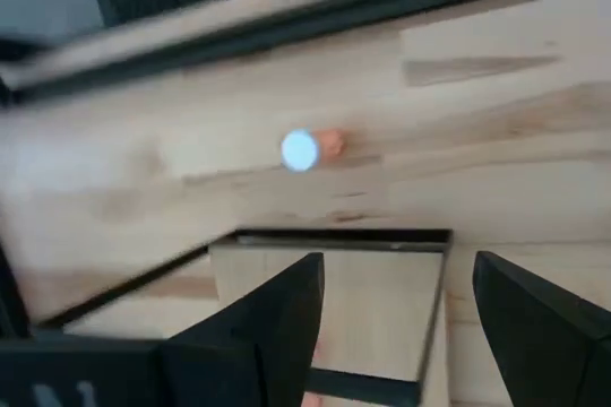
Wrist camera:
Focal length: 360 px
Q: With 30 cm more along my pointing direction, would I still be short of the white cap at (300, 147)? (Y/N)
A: N
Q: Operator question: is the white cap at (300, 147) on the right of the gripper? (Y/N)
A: N
